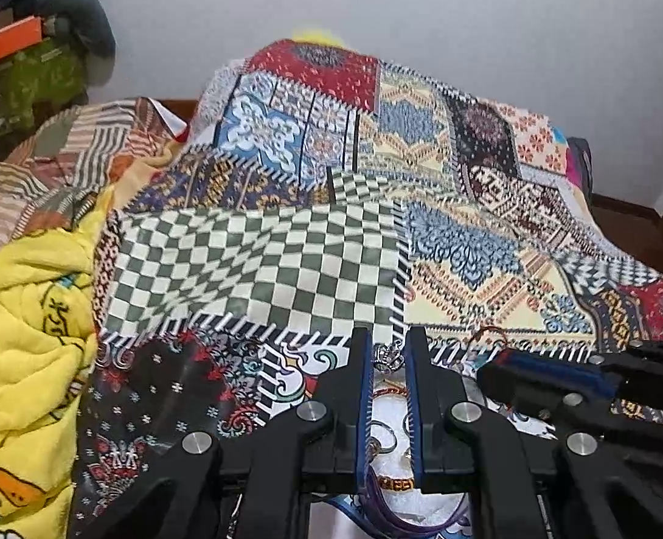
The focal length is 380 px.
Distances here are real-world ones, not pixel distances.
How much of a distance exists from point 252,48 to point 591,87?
1.45 meters

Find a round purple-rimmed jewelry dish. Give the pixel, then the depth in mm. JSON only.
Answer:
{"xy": [410, 530], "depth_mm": 143}

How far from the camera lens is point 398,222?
322mm

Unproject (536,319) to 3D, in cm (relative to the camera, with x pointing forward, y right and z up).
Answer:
(25.9, 15.8, -4.2)

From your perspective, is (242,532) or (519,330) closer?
(242,532)

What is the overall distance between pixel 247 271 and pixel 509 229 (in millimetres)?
321

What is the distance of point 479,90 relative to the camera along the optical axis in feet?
4.27

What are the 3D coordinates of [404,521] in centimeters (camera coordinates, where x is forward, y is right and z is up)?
(14.7, 2.9, -12.2)

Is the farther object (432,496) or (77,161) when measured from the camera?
(77,161)

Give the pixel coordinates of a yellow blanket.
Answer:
[6, 340]

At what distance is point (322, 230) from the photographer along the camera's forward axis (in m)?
0.29

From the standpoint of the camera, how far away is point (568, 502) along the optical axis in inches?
1.97

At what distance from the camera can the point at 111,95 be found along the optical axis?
1312mm

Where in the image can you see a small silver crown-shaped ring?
[388,356]

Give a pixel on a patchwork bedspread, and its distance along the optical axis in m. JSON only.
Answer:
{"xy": [267, 267], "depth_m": 0.255}

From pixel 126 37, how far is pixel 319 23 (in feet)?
2.63

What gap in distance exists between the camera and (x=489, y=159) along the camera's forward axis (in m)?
0.60

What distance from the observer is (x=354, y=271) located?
0.27 metres

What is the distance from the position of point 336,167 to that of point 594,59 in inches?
56.94

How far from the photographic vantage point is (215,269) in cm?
28.1

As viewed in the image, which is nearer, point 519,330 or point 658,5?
point 519,330
